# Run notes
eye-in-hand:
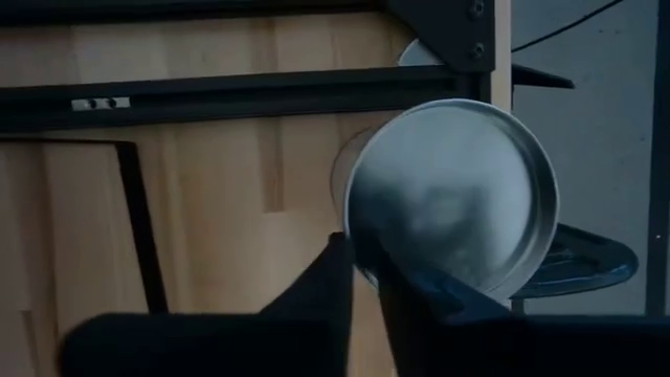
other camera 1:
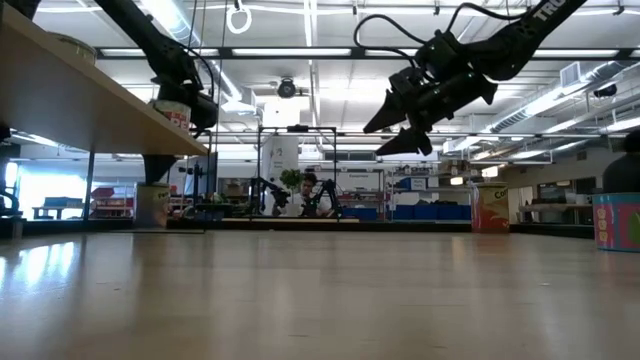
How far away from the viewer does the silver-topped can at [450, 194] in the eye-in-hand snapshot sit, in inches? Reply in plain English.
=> The silver-topped can at [450, 194] in the eye-in-hand snapshot sits 4.3 inches from the camera.
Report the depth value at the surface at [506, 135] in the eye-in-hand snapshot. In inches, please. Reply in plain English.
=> The distance from the camera to the surface at [506, 135] in the eye-in-hand snapshot is 4.3 inches.
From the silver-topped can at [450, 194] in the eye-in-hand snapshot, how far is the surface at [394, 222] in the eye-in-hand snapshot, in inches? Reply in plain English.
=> The distance from the silver-topped can at [450, 194] in the eye-in-hand snapshot to the surface at [394, 222] in the eye-in-hand snapshot is 0.8 inches.
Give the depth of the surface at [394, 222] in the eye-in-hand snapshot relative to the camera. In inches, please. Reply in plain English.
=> The camera depth at the surface at [394, 222] in the eye-in-hand snapshot is 4.3 inches.
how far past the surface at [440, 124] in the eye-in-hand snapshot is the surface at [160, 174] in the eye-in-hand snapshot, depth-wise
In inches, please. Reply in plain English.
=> Measured from the camera, the surface at [160, 174] in the eye-in-hand snapshot sits behind the surface at [440, 124] in the eye-in-hand snapshot by 3.3 inches.
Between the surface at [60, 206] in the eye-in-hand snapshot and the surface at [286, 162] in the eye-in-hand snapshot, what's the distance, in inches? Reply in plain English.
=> Between the surface at [60, 206] in the eye-in-hand snapshot and the surface at [286, 162] in the eye-in-hand snapshot, the distance is 5.1 inches.
